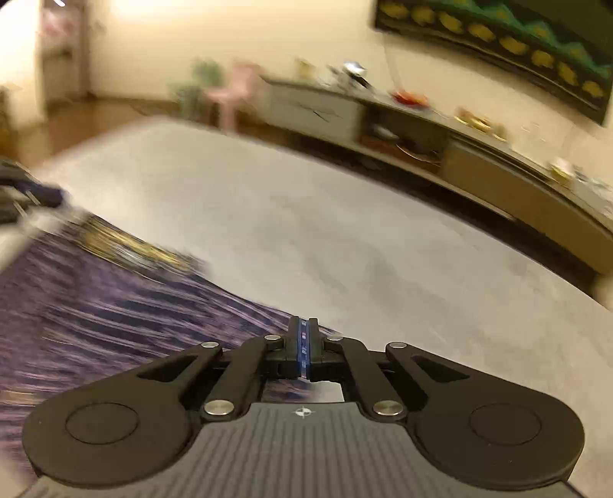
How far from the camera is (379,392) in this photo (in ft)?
0.208

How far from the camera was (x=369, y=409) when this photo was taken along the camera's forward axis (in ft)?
0.186

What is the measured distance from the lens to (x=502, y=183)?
3.478 feet

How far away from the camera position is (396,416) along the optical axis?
0.054 meters

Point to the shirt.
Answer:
[95, 306]

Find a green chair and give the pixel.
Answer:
(202, 81)

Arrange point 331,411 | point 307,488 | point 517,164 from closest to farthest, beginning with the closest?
point 307,488 → point 331,411 → point 517,164

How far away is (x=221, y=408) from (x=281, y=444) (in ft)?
0.055

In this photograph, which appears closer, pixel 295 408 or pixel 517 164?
pixel 295 408

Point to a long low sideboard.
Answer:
[440,145]

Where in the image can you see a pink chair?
(233, 95)

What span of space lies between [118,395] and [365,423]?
0.058 m

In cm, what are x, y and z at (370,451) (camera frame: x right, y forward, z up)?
(1.2, 4.5, -3.7)

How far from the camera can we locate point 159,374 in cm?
6.9

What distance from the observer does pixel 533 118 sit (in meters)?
0.986

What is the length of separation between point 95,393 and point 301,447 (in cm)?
5.2

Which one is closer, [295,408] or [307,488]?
[307,488]

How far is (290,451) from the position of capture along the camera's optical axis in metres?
0.045

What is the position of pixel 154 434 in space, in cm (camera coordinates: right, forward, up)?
(-3.1, 4.4, -3.5)

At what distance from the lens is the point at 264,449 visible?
0.046 m

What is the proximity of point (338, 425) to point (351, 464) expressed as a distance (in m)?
0.011
